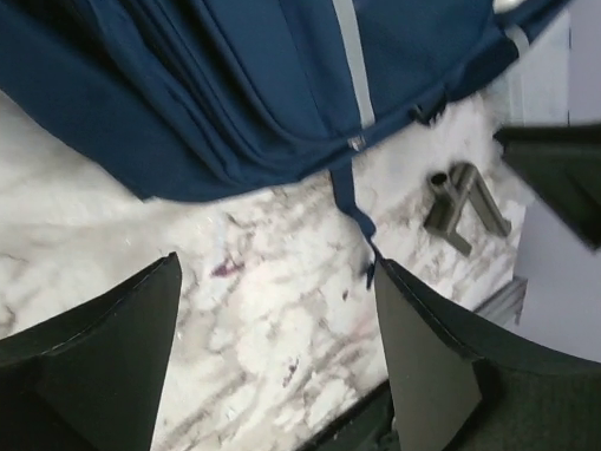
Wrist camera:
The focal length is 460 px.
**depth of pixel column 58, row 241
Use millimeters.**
225mm

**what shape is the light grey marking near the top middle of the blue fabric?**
long narrow strip

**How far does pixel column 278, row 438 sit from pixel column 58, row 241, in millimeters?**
275mm

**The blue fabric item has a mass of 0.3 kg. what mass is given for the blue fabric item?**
0.3 kg

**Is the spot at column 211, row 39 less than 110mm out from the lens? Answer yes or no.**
no

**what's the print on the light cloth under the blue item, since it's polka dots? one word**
Floral

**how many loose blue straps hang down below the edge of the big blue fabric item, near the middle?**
just one

